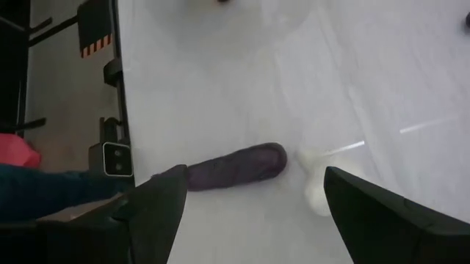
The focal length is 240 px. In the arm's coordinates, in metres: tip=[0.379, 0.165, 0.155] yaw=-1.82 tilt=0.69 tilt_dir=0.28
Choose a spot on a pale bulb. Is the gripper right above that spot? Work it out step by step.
Pale bulb: at (316, 186)
Where the gripper would land: (302, 182)
Error right in the picture ≈ 0.012 m
Error up in the picture ≈ -0.004 m
Picture right, in the arm's axes = (cos(yaw), sin(yaw)) = (cos(-1.82), sin(-1.82)) = (-0.247, -0.969)
Picture up, in the arm's axes = (-sin(yaw), cos(yaw)) = (0.969, -0.247)
Move = error right × picture right + error up × picture up = 0.012 × (-0.247, -0.969) + (-0.004) × (0.969, -0.247) = (-0.007, -0.011) m
Target = tip + move = (0.379, 0.165) + (-0.007, -0.011) = (0.372, 0.154) m
Distance to move = √((-0.007)² + (-0.011)²) = 0.013 m
Lined up (within 0.02 m)? 0.013 < 0.02, so yes
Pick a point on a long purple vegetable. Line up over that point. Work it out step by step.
Long purple vegetable: at (235, 166)
Where the gripper would land: (302, 182)
Error right in the picture ≈ -0.059 m
Error up in the picture ≈ 0.015 m
Picture right, in the arm's axes = (cos(yaw), sin(yaw)) = (cos(-1.82), sin(-1.82)) = (-0.247, -0.969)
Picture up, in the arm's axes = (-sin(yaw), cos(yaw)) = (0.969, -0.247)
Move = error right × picture right + error up × picture up = -0.059 × (-0.247, -0.969) + 0.015 × (0.969, -0.247) = (0.029, 0.053) m
Target = tip + move = (0.379, 0.165) + (0.029, 0.053) = (0.408, 0.218) m
Distance to move = √(0.029² + 0.053²) = 0.060 m
Lined up before the move (within 0.02 m)? 0.060 ≥ 0.02, so no
